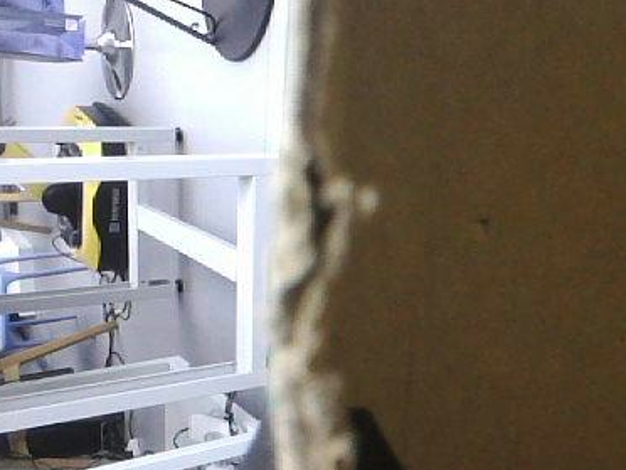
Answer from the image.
Which of the spot at pixel (236,32) and the spot at pixel (196,344) is the camera farther from?
(A) the spot at pixel (196,344)
(B) the spot at pixel (236,32)
A
In three-dimensional space, how far apart are the spot at pixel (244,371) and the spot at pixel (164,152)?
(A) 0.29m
(B) 0.57m
(C) 0.15m
(D) 1.14m
D
Kindly provide the distance between the spot at pixel (248,346) and the spot at pixel (196,344).
(A) 0.80m
(B) 1.69m
A
Tell me how far it is between the spot at pixel (261,240) and the spot at pixel (236,32).
(A) 0.69m
(B) 1.00m
A
Estimate the camera's range to the spot at pixel (261,240).
(A) 1.26m
(B) 2.27m
B
What is the depth value of the spot at pixel (244,371)?
(A) 0.48m
(B) 2.32m
(C) 5.09m
(D) 1.05m
B
camera to the spot at pixel (164,152) distance pls
(A) 5.29m
(B) 1.87m
(C) 3.14m
C
